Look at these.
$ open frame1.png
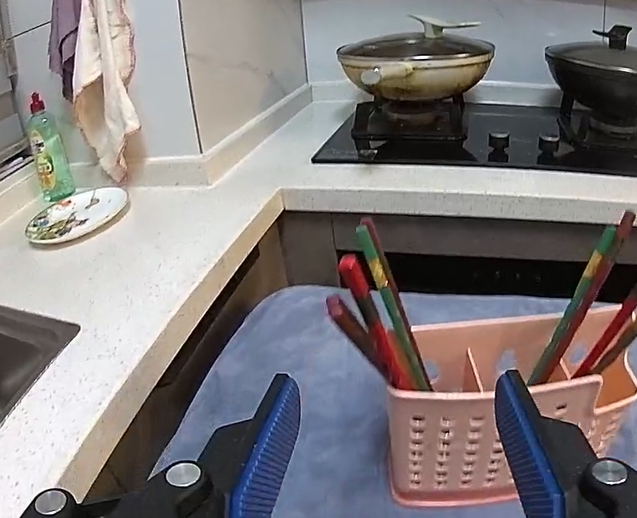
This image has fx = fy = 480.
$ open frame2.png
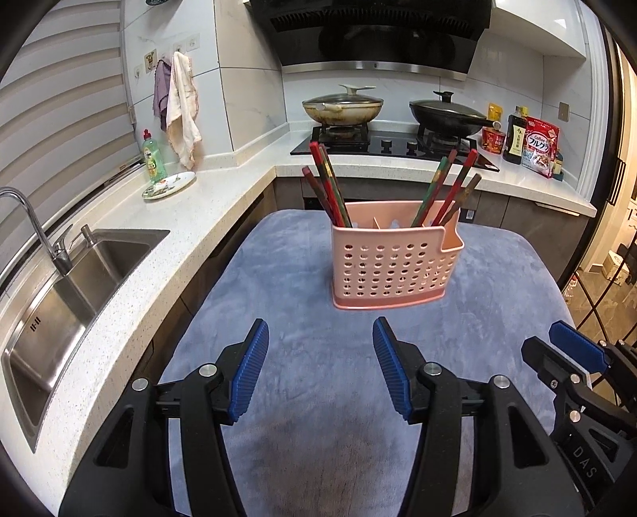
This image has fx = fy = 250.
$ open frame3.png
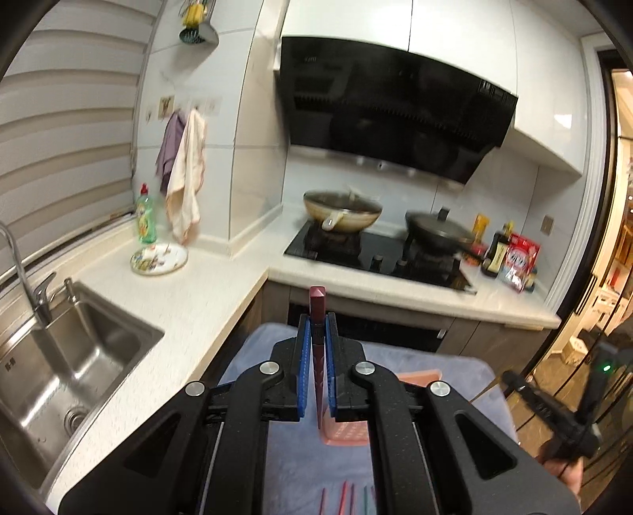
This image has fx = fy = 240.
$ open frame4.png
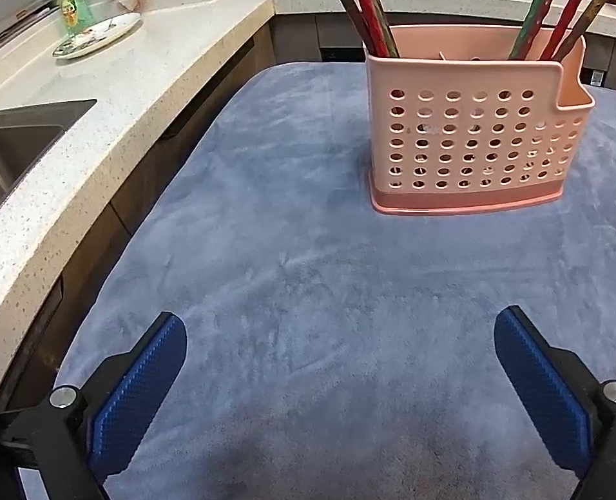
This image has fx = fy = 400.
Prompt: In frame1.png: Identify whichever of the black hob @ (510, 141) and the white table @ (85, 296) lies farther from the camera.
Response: It's the black hob.

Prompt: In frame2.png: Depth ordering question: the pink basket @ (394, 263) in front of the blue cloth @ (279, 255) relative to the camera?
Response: Yes

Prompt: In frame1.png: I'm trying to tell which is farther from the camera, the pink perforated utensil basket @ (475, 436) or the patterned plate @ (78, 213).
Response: Looks like the patterned plate.

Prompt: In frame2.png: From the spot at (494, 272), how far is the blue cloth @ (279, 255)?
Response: Estimated: 43.1 cm.

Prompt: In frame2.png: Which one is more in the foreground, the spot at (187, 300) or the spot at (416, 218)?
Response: That would be the spot at (416, 218).

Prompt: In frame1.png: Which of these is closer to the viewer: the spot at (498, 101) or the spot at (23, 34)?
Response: The nearer one is the spot at (23, 34).

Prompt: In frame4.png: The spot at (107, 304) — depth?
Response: Around 31.2 cm.

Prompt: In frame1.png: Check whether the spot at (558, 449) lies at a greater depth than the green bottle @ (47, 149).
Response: No

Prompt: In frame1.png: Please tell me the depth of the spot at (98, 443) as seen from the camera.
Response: The depth is 38.3 cm.

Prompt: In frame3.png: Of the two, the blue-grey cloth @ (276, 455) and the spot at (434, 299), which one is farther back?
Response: It would be the spot at (434, 299).

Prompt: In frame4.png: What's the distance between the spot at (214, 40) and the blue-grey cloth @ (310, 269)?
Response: Looks like 40.0 cm.

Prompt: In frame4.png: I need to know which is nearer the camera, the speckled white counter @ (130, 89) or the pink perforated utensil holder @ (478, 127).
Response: The pink perforated utensil holder sits closer.

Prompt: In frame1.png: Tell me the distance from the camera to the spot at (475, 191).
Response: That's 68.7 cm.

